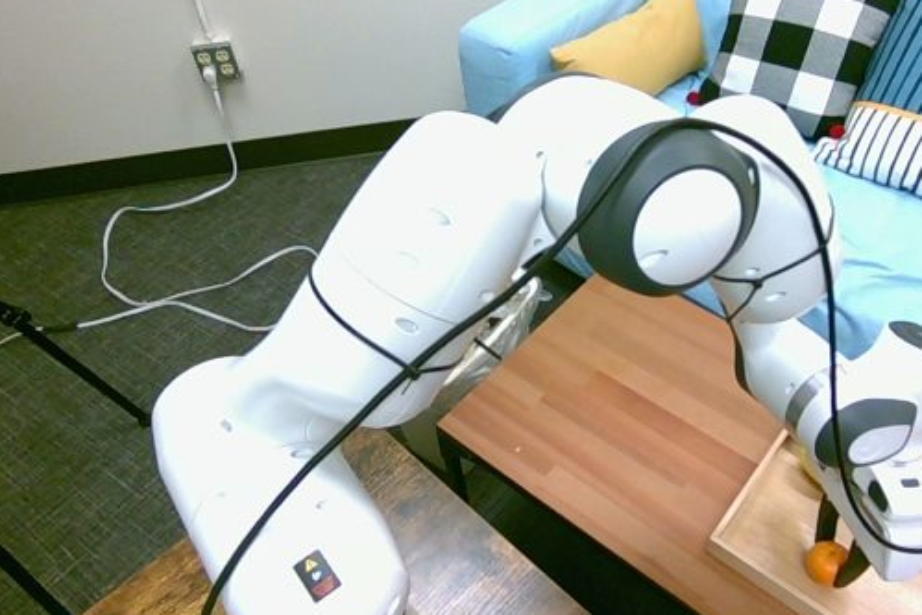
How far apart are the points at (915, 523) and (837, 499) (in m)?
0.116
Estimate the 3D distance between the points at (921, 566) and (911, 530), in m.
0.045
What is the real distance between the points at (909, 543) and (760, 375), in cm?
22.3
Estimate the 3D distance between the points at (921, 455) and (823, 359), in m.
0.154
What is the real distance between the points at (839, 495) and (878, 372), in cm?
22.1
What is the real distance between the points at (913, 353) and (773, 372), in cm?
13.0
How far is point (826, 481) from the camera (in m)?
0.872
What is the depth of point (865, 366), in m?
0.697
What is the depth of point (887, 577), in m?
0.751
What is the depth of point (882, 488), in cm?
73.8
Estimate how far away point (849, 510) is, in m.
0.823
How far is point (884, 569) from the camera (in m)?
0.754
